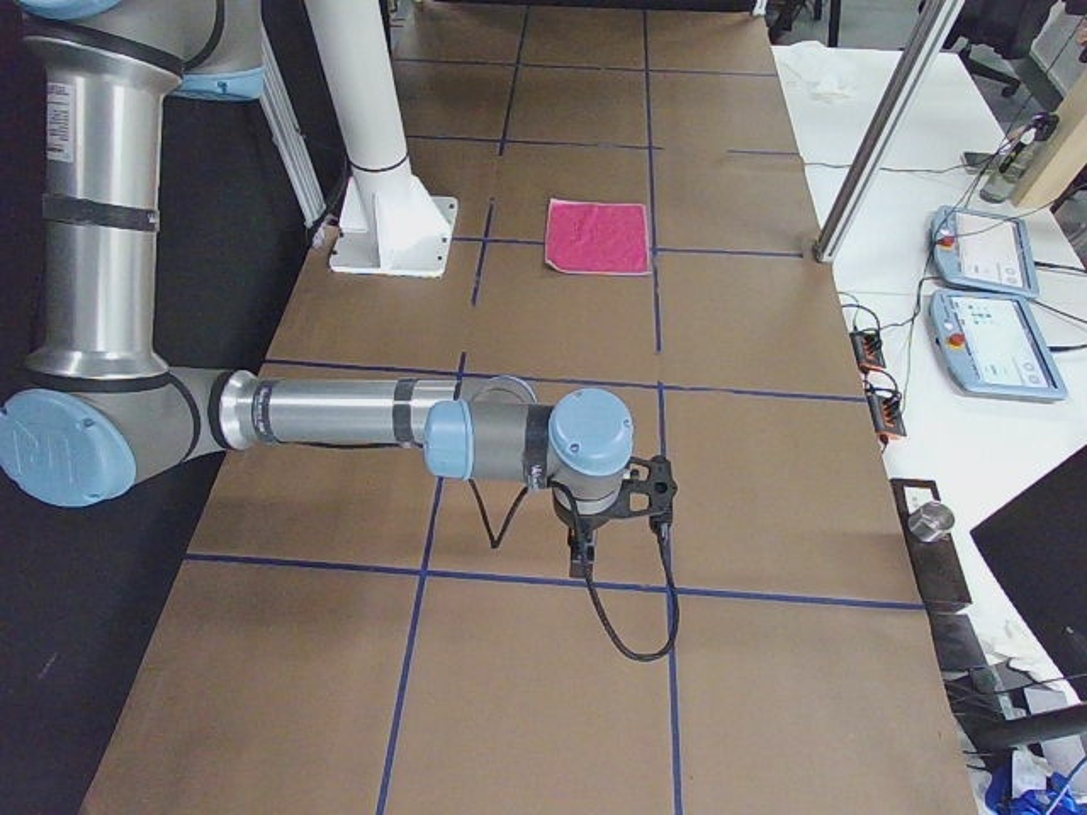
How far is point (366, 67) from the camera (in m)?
1.10
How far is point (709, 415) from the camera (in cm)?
119.9
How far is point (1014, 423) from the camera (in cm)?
130.6
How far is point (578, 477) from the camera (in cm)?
58.1
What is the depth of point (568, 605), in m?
0.99
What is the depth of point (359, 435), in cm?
72.0
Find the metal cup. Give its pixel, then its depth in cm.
(933, 522), 107.9 cm
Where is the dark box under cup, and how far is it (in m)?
(941, 576), 1.055 m
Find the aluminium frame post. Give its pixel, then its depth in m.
(933, 26), 1.016 m
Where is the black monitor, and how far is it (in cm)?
(1036, 542), 88.3 cm
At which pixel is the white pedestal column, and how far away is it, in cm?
(388, 223), 136.2 cm
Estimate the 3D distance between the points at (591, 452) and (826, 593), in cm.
66.9
